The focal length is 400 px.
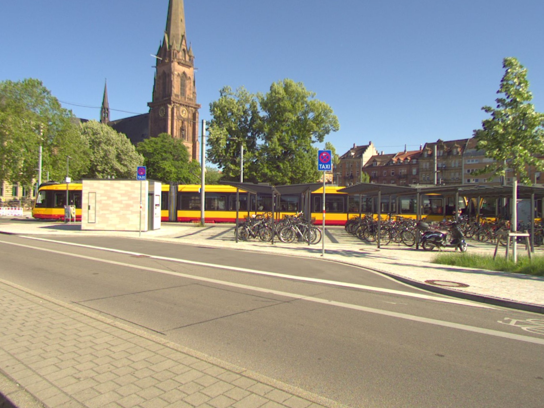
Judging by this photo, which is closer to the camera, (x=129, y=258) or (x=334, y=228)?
(x=129, y=258)

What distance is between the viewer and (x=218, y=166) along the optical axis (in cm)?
6315

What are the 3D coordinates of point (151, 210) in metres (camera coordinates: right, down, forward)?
(-7.08, 0.40, 23.13)

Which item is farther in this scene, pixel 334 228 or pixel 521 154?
pixel 334 228

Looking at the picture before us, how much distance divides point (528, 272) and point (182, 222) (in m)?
26.5

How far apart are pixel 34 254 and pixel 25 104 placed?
57615 millimetres

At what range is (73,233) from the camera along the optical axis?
20.9 metres

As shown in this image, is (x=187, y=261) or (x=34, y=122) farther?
(x=34, y=122)

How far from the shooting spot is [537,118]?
1109 cm

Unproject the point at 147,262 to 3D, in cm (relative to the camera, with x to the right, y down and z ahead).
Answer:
(-346, 157, 1100)

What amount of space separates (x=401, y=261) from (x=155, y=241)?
9790mm

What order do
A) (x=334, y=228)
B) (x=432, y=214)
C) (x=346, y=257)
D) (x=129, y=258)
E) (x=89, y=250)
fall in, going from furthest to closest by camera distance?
(x=432, y=214) > (x=334, y=228) > (x=89, y=250) > (x=346, y=257) > (x=129, y=258)

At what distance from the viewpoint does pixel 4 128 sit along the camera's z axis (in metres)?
62.1

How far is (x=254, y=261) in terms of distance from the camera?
37.3 ft

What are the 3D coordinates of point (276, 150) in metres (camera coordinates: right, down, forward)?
(0.56, -7.41, 57.09)

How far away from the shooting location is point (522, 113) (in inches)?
448

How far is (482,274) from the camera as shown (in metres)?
9.90

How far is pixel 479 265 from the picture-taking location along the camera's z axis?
38.2 ft

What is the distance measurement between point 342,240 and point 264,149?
141 ft

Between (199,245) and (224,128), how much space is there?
163ft

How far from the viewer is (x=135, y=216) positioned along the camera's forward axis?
21.6m

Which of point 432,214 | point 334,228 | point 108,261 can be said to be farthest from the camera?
point 432,214

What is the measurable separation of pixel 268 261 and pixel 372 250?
5.92 metres
